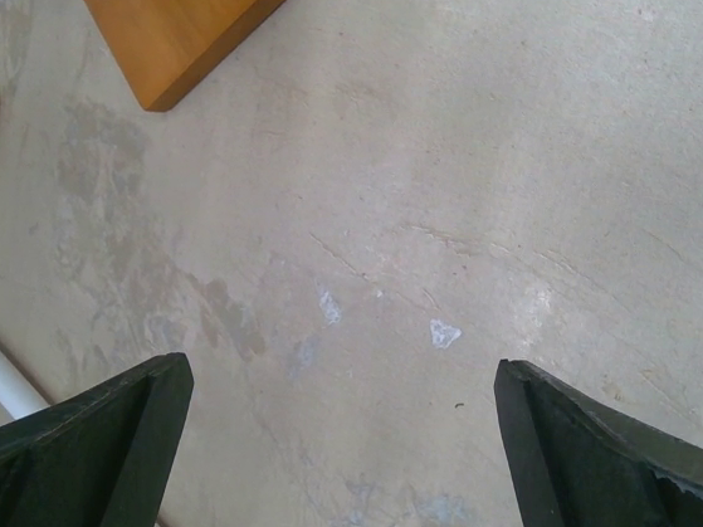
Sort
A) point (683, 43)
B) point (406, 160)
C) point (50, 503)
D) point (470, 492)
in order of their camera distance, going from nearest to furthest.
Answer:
point (50, 503)
point (683, 43)
point (406, 160)
point (470, 492)

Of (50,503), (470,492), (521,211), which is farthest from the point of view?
(470,492)

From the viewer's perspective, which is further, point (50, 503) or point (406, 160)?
point (406, 160)

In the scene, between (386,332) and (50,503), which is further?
(386,332)

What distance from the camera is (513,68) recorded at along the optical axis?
0.247 metres

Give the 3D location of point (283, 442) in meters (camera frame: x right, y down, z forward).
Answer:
(-0.045, 0.118, 0.357)

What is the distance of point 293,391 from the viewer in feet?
1.129

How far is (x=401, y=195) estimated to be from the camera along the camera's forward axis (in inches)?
11.21

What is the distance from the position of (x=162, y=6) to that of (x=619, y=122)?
9.72 inches

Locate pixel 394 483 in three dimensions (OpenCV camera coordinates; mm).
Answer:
(26, 133, 324)

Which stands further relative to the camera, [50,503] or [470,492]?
[470,492]

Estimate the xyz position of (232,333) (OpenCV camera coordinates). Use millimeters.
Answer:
(-78, 46, 357)

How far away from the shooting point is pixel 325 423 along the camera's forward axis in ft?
1.109

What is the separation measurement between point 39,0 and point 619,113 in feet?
1.236

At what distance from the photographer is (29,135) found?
0.408m

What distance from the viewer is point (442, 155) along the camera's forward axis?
0.888 feet

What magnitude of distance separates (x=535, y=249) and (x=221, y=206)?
0.190 metres

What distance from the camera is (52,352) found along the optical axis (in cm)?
44.9

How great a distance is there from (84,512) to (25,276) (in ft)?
1.360

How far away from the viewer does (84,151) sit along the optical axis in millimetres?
384

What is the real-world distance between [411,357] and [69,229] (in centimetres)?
27.8

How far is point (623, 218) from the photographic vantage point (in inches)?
9.41

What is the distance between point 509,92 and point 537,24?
31 mm
